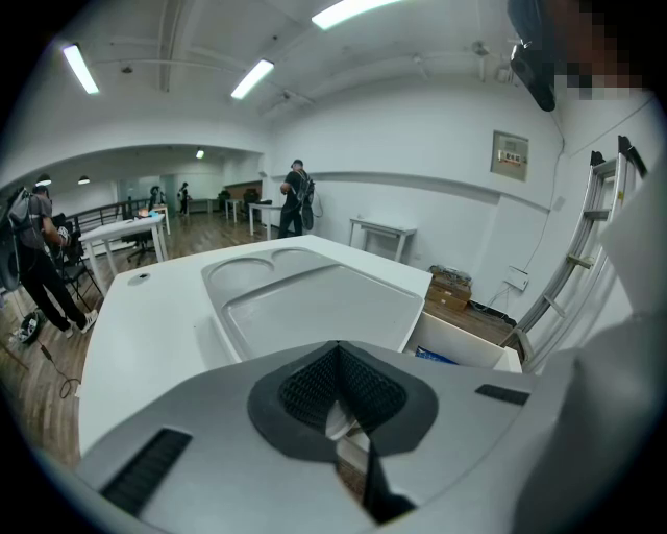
Input: farther from camera: the matte grey moulded tray @ (324, 309) or the surface at (465, 195)? Answer in a sentence.
Output: I'd go with the surface at (465, 195).
Input: camera to the surface at (275, 155) distance pls
Answer in a sentence.
Output: That's 3.38 m.
Input: What's the camera's distance to the surface at (269, 277)? Tell me briefly.
Output: Depth: 0.19 m.
Input: Estimate depth: the surface at (322, 251). Tell me briefly.
Output: Looks like 0.59 m.
Input: Of the surface at (357, 184) and the surface at (428, 171), which is a longer way from the camera? Answer in a sentence.
Output: The surface at (357, 184) is more distant.
Input: Are the camera and the surface at (381, 232) more than 4 m apart? Yes or no?
Output: no
Input: What's the 3D distance the surface at (275, 155) to the matte grey moulded tray @ (324, 309)? Tell me briefly.
Output: Close to 4.51 m.
